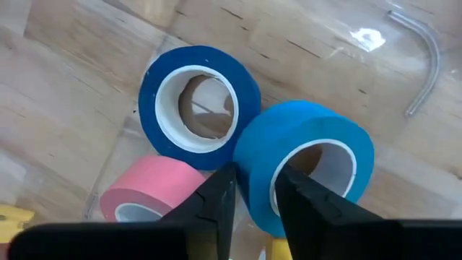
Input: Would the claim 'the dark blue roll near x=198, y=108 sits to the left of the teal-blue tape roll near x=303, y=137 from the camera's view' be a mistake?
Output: no
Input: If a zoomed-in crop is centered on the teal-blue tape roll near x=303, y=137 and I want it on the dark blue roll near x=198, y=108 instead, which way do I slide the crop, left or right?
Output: left
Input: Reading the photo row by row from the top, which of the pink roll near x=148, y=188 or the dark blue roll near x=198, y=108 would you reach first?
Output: the dark blue roll
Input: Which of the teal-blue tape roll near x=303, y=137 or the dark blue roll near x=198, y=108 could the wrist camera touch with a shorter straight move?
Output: the teal-blue tape roll
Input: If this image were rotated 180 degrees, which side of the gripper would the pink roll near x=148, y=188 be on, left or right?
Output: right
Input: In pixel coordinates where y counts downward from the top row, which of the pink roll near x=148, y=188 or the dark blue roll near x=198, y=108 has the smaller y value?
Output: the dark blue roll
